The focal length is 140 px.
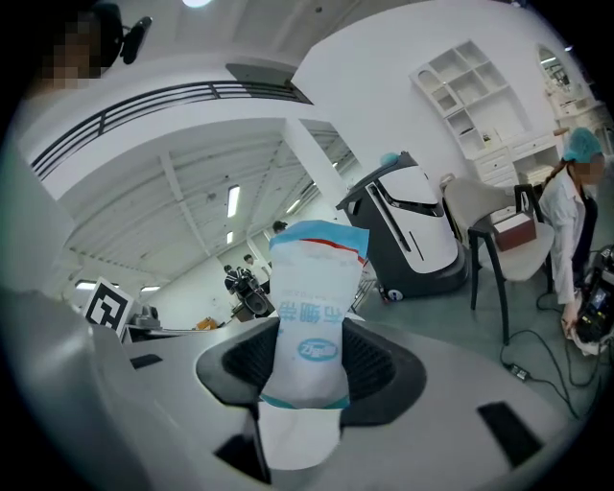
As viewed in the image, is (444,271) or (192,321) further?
(192,321)

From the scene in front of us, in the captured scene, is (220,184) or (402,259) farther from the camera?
(220,184)

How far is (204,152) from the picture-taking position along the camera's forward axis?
164.5 centimetres

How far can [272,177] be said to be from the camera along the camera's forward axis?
3.417 meters

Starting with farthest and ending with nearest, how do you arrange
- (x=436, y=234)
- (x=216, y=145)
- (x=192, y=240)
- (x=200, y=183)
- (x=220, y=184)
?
(x=192, y=240) > (x=220, y=184) > (x=200, y=183) > (x=216, y=145) > (x=436, y=234)

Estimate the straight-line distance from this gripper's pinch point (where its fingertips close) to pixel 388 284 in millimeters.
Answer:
1400

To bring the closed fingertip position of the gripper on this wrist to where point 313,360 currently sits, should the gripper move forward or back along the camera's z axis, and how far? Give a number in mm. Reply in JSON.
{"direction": "back", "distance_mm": 26}

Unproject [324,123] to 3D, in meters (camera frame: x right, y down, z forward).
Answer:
(0.247, -2.363, 2.259)

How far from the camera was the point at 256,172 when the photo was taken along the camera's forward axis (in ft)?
10.176

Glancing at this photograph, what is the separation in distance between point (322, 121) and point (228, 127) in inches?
66.86

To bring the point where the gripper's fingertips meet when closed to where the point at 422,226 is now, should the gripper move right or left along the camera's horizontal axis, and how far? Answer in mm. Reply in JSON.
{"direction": "right", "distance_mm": 800}

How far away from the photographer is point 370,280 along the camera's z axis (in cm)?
202.5

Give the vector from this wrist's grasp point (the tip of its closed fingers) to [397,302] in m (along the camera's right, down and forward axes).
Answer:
(0.860, 0.500, 1.160)

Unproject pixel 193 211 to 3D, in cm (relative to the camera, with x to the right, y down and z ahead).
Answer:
(-264.0, -79.4, 265.4)

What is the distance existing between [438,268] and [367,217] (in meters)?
0.698

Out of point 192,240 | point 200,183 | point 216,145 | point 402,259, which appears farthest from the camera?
point 192,240

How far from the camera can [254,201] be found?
459.0cm

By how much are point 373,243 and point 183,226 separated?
13.213 feet

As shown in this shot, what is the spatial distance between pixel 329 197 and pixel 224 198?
2.750m

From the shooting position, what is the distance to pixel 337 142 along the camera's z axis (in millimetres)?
3754

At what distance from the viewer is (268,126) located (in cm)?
169.3

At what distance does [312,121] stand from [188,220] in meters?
3.230

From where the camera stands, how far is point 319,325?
9.0 centimetres

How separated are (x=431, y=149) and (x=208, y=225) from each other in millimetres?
5231

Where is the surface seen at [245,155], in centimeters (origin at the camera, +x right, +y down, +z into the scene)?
(-127.0, -174.2, 235.2)

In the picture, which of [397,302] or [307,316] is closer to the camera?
[307,316]

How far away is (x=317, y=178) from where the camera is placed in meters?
1.882
